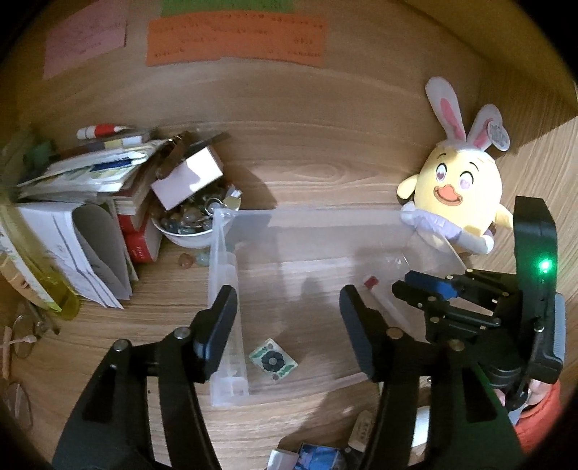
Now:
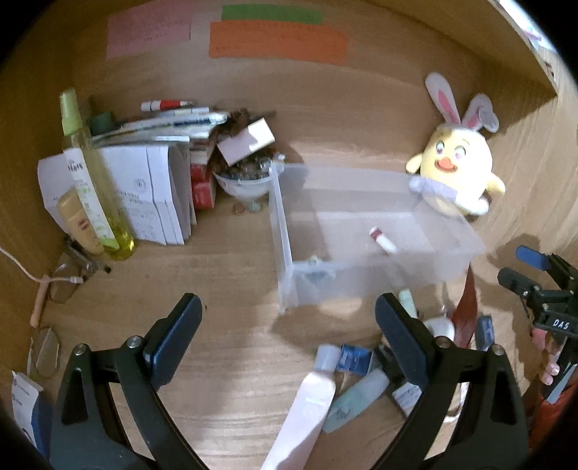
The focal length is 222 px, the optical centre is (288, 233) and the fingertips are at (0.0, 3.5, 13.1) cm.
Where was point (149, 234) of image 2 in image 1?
[89, 295]
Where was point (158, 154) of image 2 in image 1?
[63, 220]
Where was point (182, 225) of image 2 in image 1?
[115, 289]
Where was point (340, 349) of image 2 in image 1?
[297, 454]
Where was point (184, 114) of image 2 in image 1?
[111, 148]
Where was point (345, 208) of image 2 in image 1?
[319, 255]
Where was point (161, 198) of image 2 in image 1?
[81, 265]
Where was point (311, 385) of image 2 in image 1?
out of view
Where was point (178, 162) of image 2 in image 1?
[95, 219]
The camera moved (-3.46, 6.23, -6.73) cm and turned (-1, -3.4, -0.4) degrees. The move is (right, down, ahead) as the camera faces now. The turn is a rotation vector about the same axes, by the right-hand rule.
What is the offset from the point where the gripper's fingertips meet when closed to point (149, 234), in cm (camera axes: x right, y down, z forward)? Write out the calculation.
Same point in image 1: (89, 295)
Lens distortion: too large to triangulate
Depth by eye ≈ 24.7 cm
Right of the camera ≈ -17.9 cm
Down from the camera ≈ 0.1 cm
From the fingertips = (right, down, depth) - fingertips = (-17.9, 0.1, 24.7) - (0.0, 3.5, 13.1) = (-17.9, -3.4, 11.6) cm
If I closed now, would that point be between the fingertips? no
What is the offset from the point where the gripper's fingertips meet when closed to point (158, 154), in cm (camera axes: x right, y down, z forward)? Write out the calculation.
Same point in image 1: (63, 220)
Lens distortion: too large to triangulate
Depth by eye ≈ 17.6 cm
Right of the camera ≈ -12.5 cm
Down from the camera ≈ -7.6 cm
From the fingertips = (right, down, depth) - fingertips = (-12.5, -7.6, 17.6) - (0.0, 3.5, 13.1) = (-12.5, -11.1, 4.5) cm
If I closed now, would that point be between the fingertips? no
